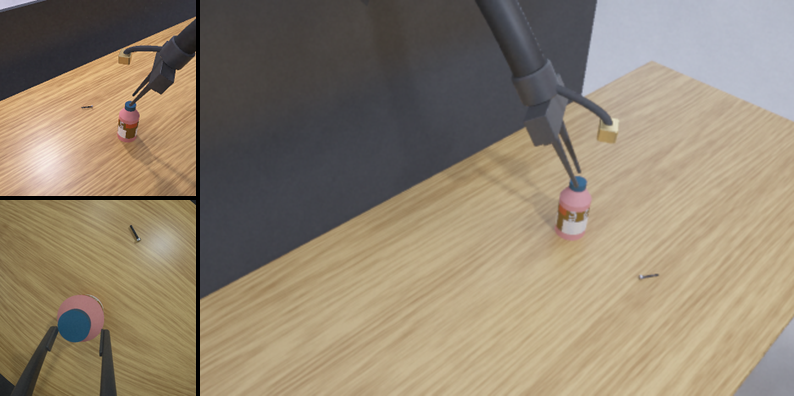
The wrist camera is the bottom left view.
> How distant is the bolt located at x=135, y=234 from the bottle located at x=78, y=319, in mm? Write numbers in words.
one hundred ninety-two millimetres
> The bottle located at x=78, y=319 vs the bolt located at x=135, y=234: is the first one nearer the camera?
yep
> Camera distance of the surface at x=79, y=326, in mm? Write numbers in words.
one hundred fourteen millimetres
